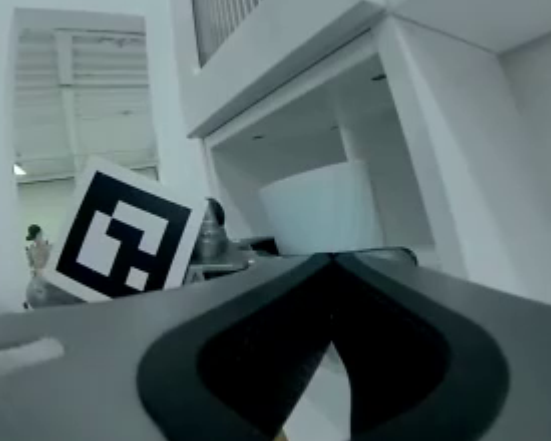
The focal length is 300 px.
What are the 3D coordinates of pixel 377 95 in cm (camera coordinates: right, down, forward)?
(9.1, -10.9, 24.3)

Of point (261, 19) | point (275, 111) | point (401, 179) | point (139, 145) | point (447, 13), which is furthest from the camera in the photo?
point (139, 145)

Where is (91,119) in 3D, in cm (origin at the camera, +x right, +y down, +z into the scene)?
(-232.3, -108.4, 345.5)

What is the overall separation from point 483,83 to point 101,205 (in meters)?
0.276

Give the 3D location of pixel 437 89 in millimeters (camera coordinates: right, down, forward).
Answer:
(89, -68, 139)

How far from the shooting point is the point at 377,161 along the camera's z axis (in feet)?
1.385

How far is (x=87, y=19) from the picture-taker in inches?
57.48

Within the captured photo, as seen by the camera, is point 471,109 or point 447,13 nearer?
point 447,13

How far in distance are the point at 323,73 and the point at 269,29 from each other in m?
0.053

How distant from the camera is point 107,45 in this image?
79.38 inches

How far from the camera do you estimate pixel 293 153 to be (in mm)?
407

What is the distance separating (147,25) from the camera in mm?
1485

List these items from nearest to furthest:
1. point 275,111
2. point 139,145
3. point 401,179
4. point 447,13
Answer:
point 447,13 → point 275,111 → point 401,179 → point 139,145

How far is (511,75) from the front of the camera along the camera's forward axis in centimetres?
23.5

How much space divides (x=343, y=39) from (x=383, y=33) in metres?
0.028

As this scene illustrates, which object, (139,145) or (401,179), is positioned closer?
(401,179)

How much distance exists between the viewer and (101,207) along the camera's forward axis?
0.149 metres

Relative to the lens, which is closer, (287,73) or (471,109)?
(471,109)

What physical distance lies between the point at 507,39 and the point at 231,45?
0.259 meters

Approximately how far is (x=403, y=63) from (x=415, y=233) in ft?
1.117

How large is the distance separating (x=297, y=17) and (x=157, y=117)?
151.4 cm

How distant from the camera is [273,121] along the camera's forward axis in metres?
0.270

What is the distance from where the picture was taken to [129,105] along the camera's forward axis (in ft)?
10.826
